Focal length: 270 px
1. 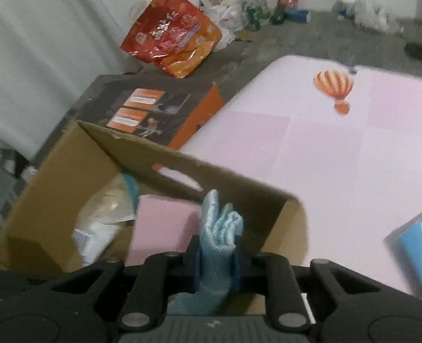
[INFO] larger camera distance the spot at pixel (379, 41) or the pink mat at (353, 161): The spot at pixel (379, 41).
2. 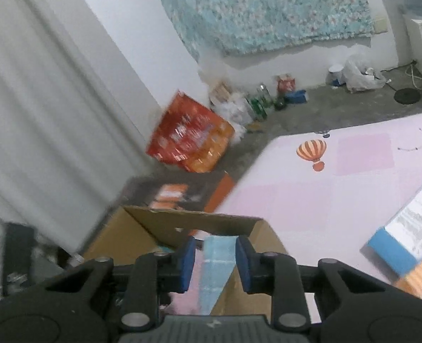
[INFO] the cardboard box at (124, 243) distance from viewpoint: 44.8 centimetres.
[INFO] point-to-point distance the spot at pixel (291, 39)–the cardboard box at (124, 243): 155.9 centimetres.
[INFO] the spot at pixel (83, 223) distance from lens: 137.5 centimetres.
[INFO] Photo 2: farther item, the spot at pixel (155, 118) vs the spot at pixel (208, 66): The spot at pixel (208, 66).
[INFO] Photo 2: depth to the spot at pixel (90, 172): 143.9 centimetres.
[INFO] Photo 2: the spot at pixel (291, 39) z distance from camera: 148.7 centimetres.
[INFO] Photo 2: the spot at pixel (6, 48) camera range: 104.9 centimetres.
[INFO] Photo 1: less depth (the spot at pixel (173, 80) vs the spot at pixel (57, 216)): The spot at pixel (57, 216).
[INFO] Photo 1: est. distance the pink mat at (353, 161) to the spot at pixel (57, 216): 40.4 centimetres.
